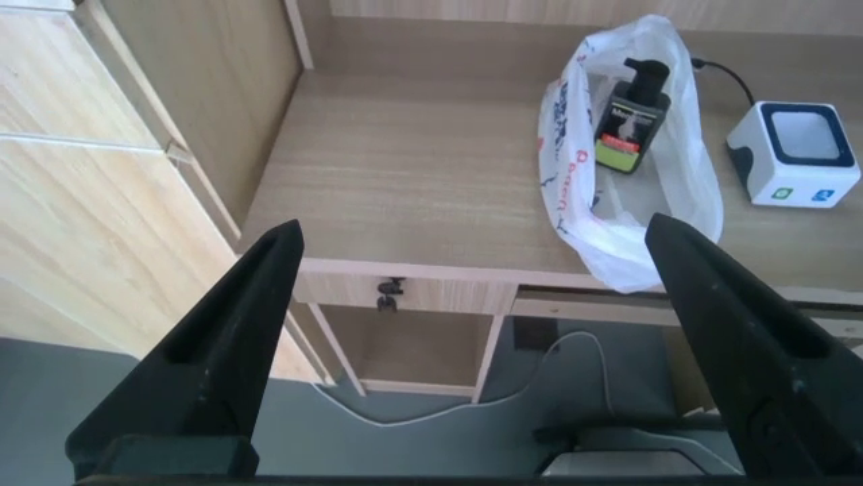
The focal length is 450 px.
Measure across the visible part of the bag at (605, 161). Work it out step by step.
True size ≈ 17.0 cm
Edges: (539, 176), (701, 140)
Size in the image = √((701 − 539)² + (176 − 140)²) = 166 px
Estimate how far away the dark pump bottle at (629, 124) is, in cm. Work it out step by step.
True size ≈ 12.8 cm
Edges: (612, 167), (656, 61)
Size in the image = √((656 − 612)² + (167 − 61)²) = 115 px
Depth = focal length × true size ÷ size in the image = 450 × 12.8 ÷ 115 = 50.1 cm
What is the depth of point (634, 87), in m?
0.47
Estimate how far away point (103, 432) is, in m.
0.07
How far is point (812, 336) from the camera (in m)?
0.09
